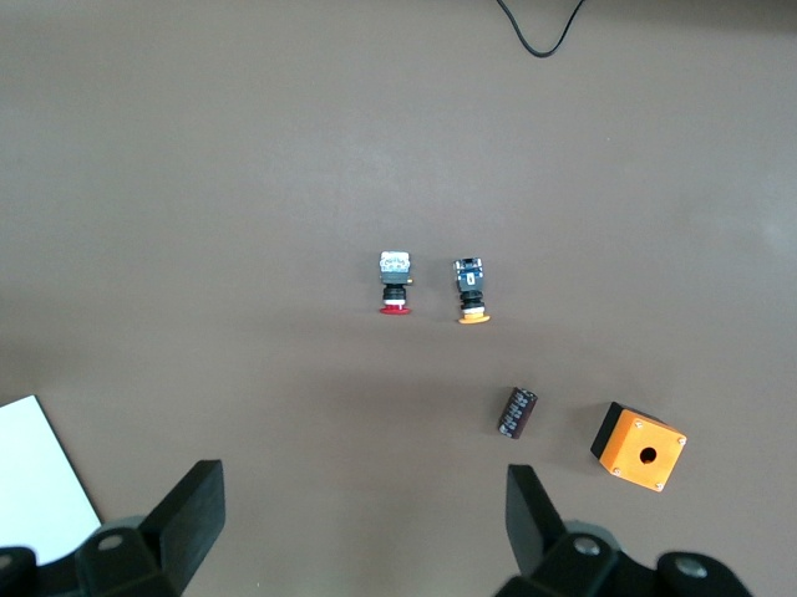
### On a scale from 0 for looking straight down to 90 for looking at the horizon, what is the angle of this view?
7 deg

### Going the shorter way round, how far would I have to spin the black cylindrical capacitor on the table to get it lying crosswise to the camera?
66 deg

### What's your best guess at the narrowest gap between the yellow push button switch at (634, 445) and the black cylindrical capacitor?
9.8 centimetres

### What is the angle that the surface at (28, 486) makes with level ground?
88 deg

